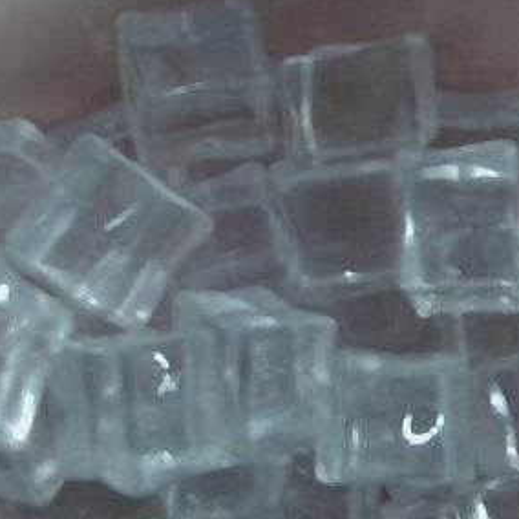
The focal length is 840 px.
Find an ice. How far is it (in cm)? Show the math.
Location: (110, 234)
Edges: (45, 193), (168, 281)
Size in pixels = √((168 − 45)² + (281 − 193)²) = 151 px
Actual size ≈ 2.5 cm
Depth = focal length × actual size / size in pixels = 840 × 2.5 / 151 = 13.9 cm
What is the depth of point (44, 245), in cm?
13.9
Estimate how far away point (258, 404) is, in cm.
14.1
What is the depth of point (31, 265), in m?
0.14
